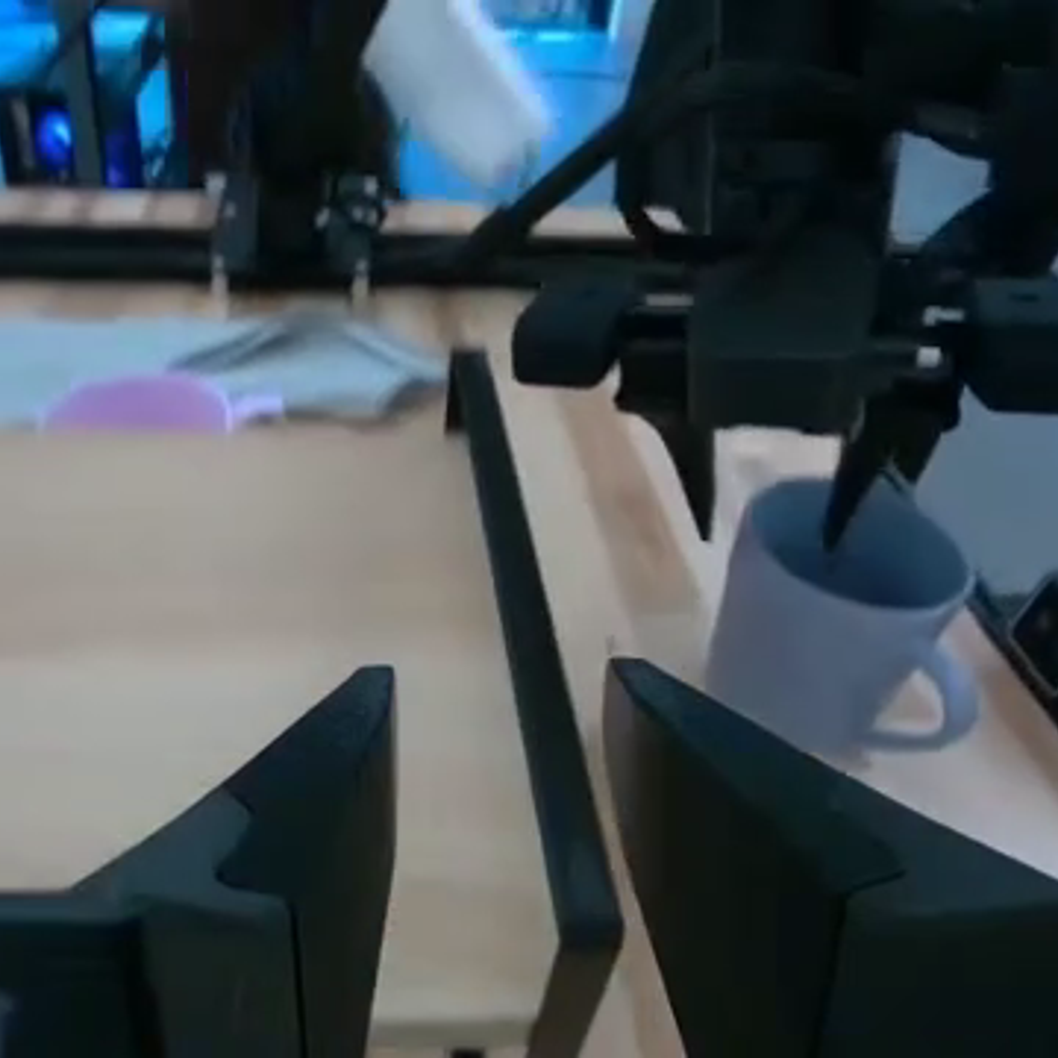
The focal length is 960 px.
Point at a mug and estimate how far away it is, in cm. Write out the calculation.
Position in the image: (833, 615)
Edges: (718, 617), (950, 617)
Apparent span = 950 − 718 = 232 px
Physical span ≈ 9.0 cm
Distance = focal length × physical span ÷ apparent span = 960 × 9.0 ÷ 232 = 37.2 cm
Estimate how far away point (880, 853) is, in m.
0.062
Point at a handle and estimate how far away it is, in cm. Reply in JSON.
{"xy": [959, 686], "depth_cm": 41.8}
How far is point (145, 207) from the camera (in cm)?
85.6
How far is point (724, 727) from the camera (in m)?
0.086
